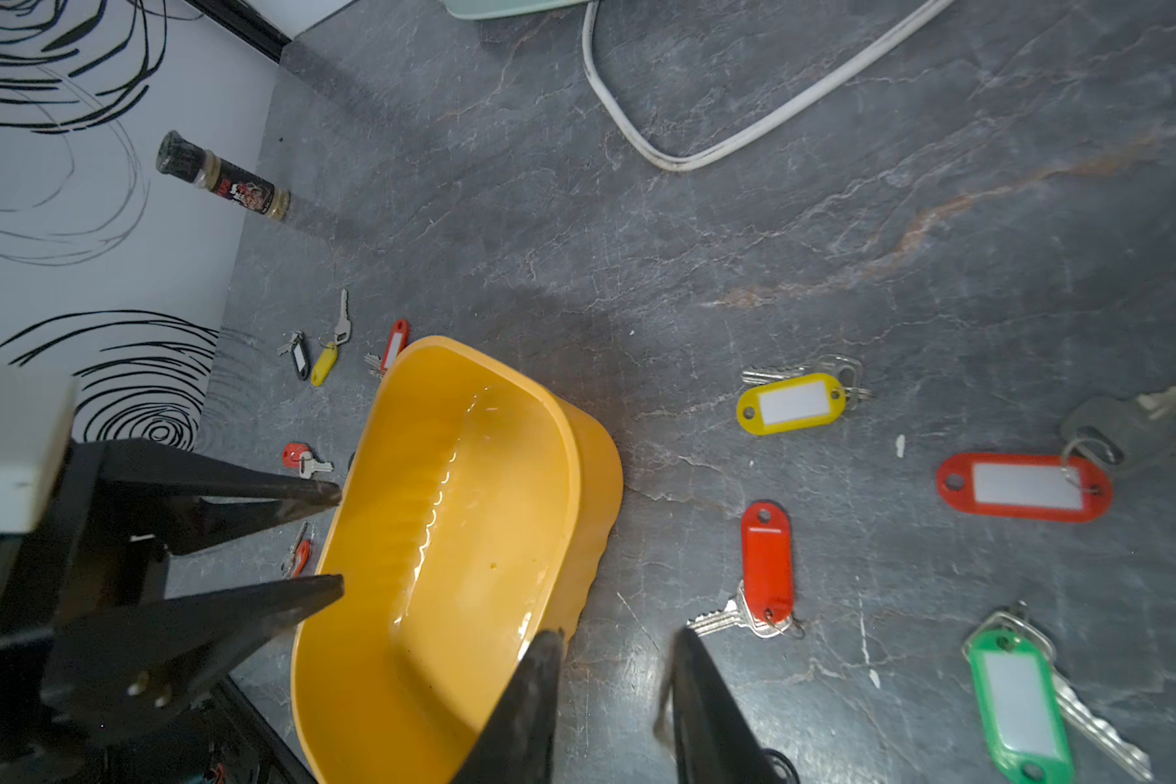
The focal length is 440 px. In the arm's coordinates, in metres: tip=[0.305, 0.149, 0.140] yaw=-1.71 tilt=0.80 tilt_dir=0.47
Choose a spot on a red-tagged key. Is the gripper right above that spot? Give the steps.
Red-tagged key: pixel (764, 524)
Where the gripper would land: (759, 550)
Error right in the image ≈ 0.002 m
Error up in the image ≈ 0.011 m
Image right, in the arm's axes = (cos(yaw), sin(yaw)) = (cos(-1.71), sin(-1.71)) = (-0.139, -0.990)
Image up, in the arm's axes = (-sin(yaw), cos(yaw)) = (0.990, -0.139)
Move = error right * image right + error up * image up = 0.002 * (-0.139, -0.990) + 0.011 * (0.990, -0.139) = (0.011, -0.004) m
New position = tip + move = (0.305, 0.149) + (0.011, -0.004) = (0.316, 0.145) m
Length of the move = sqrt(0.011^2 + (-0.004)^2) = 0.012 m
Lined up (within 0.02 m)? 0.012 < 0.02, so yes
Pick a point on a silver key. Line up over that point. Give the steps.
Silver key: pixel (1117, 431)
Where the gripper would land: (759, 550)
Error right in the image ≈ 0.124 m
Error up in the image ≈ 0.049 m
Image right, in the arm's axes = (cos(yaw), sin(yaw)) = (cos(-1.71), sin(-1.71)) = (-0.139, -0.990)
Image up, in the arm's axes = (-sin(yaw), cos(yaw)) = (0.990, -0.139)
Move = error right * image right + error up * image up = 0.124 * (-0.139, -0.990) + 0.049 * (0.990, -0.139) = (0.031, -0.130) m
New position = tip + move = (0.305, 0.149) + (0.031, -0.130) = (0.336, 0.019) m
Length of the move = sqrt(0.031^2 + (-0.130)^2) = 0.134 m
Lined up before moving (within 0.02 m)? 0.134 >= 0.02, so no
